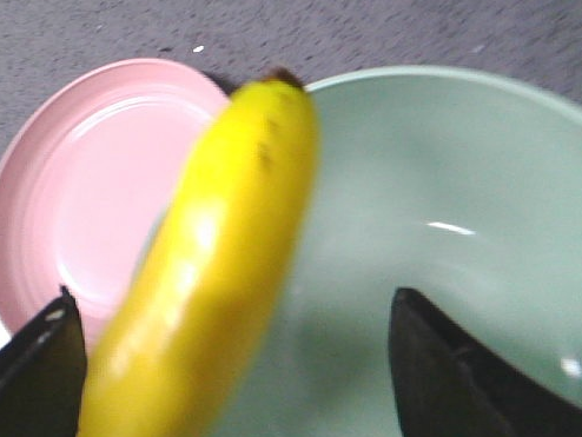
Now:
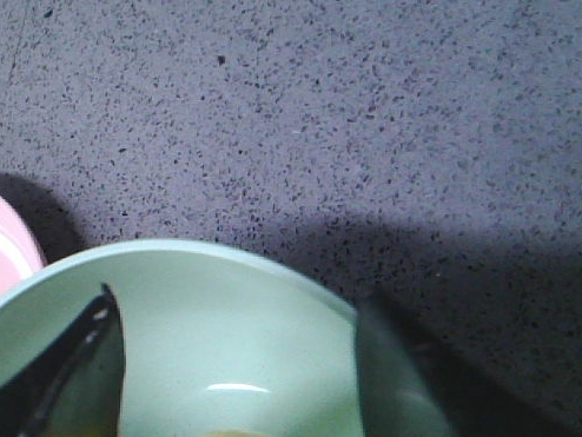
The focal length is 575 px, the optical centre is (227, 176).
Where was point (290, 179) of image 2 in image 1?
hidden
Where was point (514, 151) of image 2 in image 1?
out of view
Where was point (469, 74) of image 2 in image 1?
out of view
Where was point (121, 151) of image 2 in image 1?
[308, 58]
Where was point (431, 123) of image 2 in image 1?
out of view
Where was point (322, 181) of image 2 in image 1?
hidden
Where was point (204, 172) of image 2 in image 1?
hidden
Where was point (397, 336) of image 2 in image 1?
on the gripper
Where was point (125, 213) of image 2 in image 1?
hidden
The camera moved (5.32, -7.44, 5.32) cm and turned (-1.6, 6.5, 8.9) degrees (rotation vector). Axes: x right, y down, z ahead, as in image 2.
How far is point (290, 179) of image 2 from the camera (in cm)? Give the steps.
In image 1: hidden, so can't triangulate
Depth by eye ≈ 26.5 cm
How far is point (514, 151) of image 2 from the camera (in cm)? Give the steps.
In image 1: out of view, so can't triangulate
Depth by eye ≈ 23.1 cm
